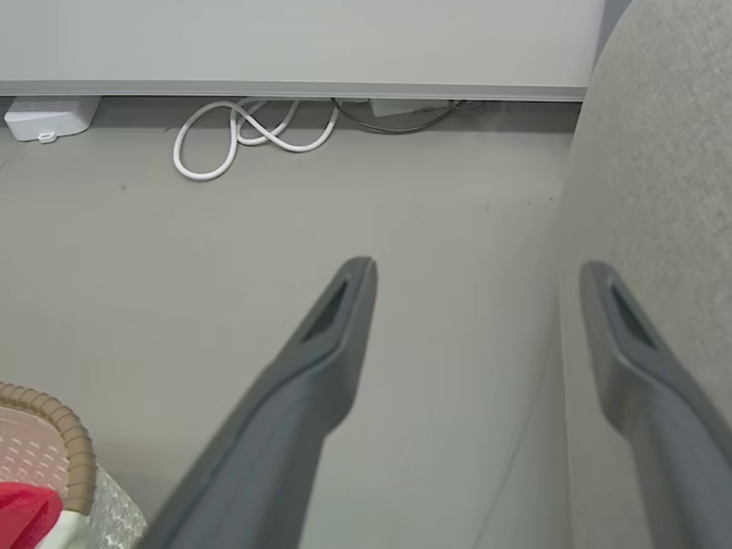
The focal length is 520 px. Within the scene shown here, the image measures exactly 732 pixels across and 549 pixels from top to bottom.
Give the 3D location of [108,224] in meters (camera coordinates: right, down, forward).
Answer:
(-0.281, -0.057, 0.641)

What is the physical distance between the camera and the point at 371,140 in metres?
0.691

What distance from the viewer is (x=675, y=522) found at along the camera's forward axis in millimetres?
56

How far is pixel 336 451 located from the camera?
433mm

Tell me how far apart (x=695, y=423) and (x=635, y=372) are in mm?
11

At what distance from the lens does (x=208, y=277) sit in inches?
22.50

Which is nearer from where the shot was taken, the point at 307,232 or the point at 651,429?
the point at 651,429

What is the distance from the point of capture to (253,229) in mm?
609

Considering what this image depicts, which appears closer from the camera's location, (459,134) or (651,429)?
(651,429)

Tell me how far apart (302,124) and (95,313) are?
0.335 metres

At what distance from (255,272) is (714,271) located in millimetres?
484

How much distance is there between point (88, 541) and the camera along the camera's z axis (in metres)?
0.272

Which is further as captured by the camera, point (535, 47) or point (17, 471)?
point (535, 47)

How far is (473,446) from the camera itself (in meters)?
0.417

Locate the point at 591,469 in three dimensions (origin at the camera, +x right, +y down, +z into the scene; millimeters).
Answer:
(100, 88, 221)

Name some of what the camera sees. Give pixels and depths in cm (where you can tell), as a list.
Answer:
- white cord (253, 138)
- small white box (50, 117): 75.2 cm

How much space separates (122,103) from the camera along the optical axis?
81.0 cm

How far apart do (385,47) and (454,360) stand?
36.5 cm
